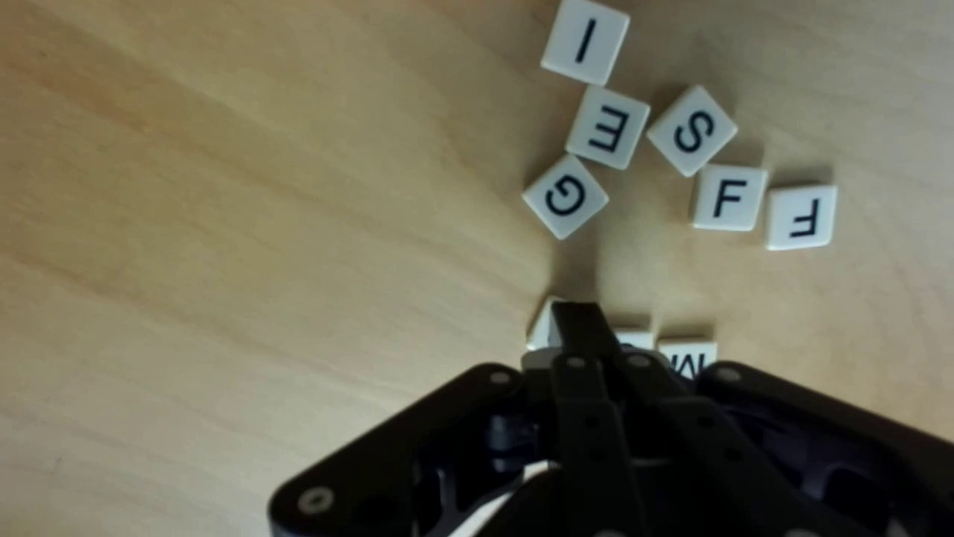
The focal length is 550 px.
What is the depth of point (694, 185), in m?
0.160
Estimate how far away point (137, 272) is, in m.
0.163
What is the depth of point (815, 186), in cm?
15.9
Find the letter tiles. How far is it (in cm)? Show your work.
Pixel: (609, 127)
Edge pixels: (596, 161), (620, 94)
Apparent size = √((620 - 596)² + (161 - 94)²) = 71 px
Physical size ≈ 1.9 cm
Depth = focal length × physical size / apparent size = 550 × 1.9 / 71 = 14.7 cm
